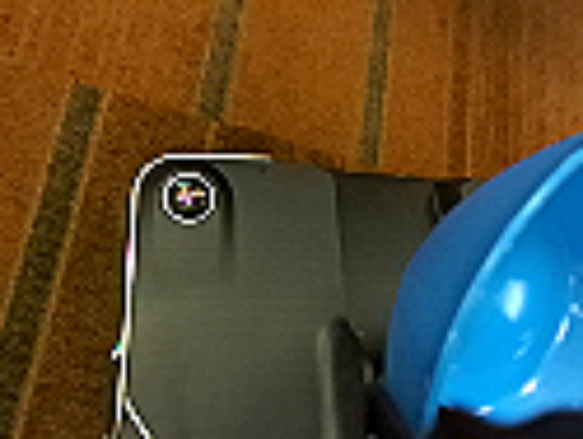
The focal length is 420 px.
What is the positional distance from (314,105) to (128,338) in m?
0.601

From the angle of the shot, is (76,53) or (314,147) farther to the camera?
(314,147)

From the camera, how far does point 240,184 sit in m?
0.460

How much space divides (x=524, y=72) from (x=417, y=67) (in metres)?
0.315

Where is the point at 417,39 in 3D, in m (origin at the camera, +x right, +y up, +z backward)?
(0.293, 0.418, -0.966)

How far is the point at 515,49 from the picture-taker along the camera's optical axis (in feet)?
3.419

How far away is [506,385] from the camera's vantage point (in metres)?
0.169

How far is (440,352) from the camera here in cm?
10.7

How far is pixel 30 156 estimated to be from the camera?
0.686 m

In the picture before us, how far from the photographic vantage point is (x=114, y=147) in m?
0.725

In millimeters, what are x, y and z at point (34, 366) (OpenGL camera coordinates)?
(-371, -213, -637)

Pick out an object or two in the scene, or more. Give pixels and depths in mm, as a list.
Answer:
- blue bowl (580, 282): 171 mm
- wooden floor (44, 119): 699 mm

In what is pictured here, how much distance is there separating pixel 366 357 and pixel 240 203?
0.217 meters

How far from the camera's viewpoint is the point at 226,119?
2.594 feet

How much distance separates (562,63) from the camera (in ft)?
3.542

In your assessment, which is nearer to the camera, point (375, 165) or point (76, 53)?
point (76, 53)

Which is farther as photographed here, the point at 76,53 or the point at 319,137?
the point at 319,137

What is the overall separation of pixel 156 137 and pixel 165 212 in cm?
35.4
